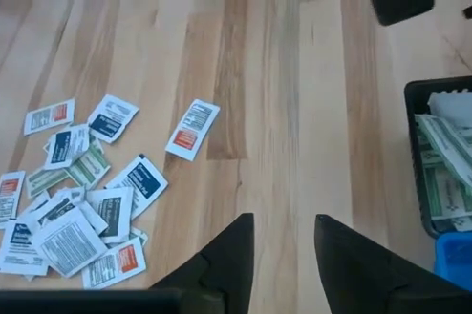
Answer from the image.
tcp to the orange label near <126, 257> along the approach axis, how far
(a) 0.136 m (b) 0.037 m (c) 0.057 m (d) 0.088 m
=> a
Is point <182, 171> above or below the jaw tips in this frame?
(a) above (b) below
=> a
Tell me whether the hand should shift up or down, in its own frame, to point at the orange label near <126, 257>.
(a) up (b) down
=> b
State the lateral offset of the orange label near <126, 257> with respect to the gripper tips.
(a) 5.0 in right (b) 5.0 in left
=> b
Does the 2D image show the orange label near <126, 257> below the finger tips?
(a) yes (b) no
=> a
